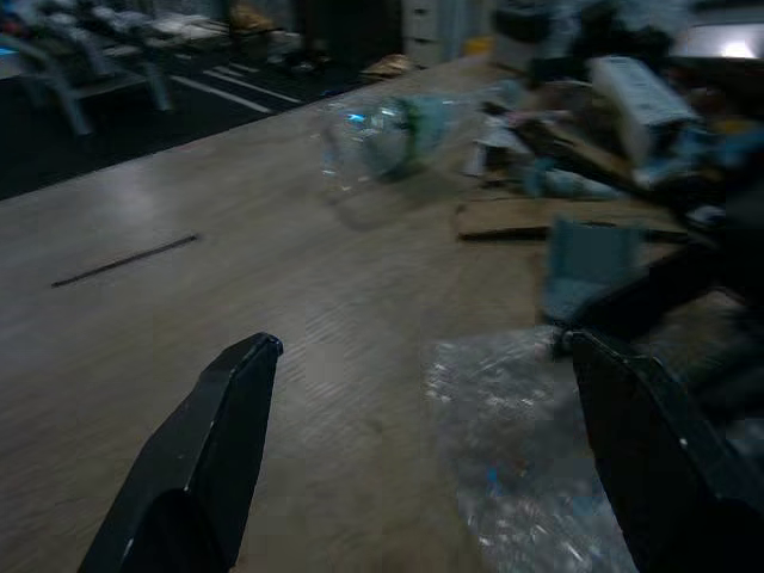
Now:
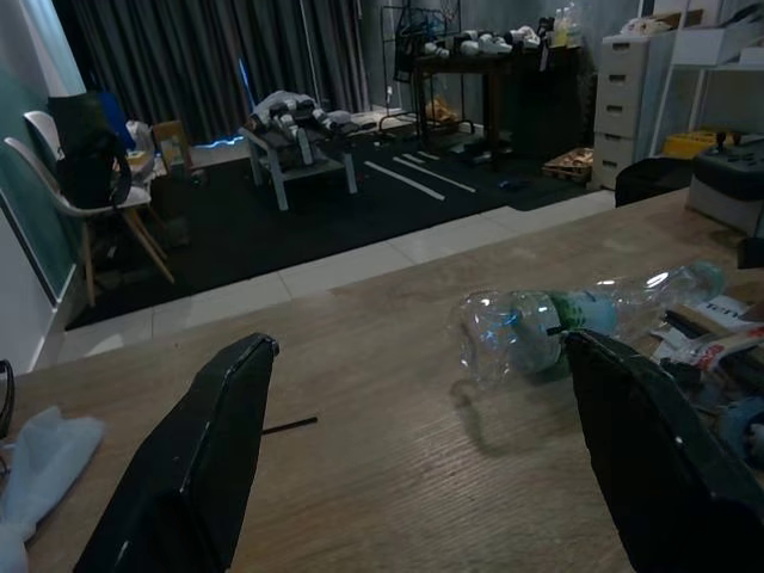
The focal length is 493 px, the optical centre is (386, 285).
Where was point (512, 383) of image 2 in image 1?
[370, 185]
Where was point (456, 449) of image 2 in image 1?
[333, 231]
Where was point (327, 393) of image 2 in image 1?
[202, 218]
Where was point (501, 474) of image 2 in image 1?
[374, 239]
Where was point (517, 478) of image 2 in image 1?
[387, 239]
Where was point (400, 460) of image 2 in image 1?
[286, 247]
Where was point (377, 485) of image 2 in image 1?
[270, 265]
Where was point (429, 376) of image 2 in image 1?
[297, 192]
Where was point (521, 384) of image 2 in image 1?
[376, 185]
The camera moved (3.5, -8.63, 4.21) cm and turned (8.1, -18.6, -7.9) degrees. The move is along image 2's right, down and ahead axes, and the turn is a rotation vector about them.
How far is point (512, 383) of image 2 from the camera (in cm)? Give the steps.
In image 1: (370, 185)
Lens distortion: small
Corrected for the turn = (370, 185) rotated by (-8.1, 18.6, 7.9) degrees = (543, 263)
Shift in y = 263 − 383 = -120 px
Pixels from centre = 263 − 285 = -22 px
Depth = (focal length × move down − pixels from centre × move ahead) / shift = (493 × (-8.63) − (-22) × 4.21) / (-120) = (-4254.59 − (-92.62)) / (-120) = -4161.97 / (-120) = 34.7 cm
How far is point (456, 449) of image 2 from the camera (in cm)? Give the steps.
In image 1: (333, 231)
Lens distortion: small
Corrected for the turn = (333, 231) rotated by (-8.1, 18.6, 7.9) degrees = (498, 305)
Shift in y = 305 − 449 = -144 px
Pixels from centre = 305 − 285 = 20 px
Depth = (focal length × move down − pixels from centre × move ahead) / shift = (493 × (-8.63) − 20 × 4.21) / (-144) = (-4254.59 − 84.2) / (-144) = -4338.79 / (-144) = 30.1 cm
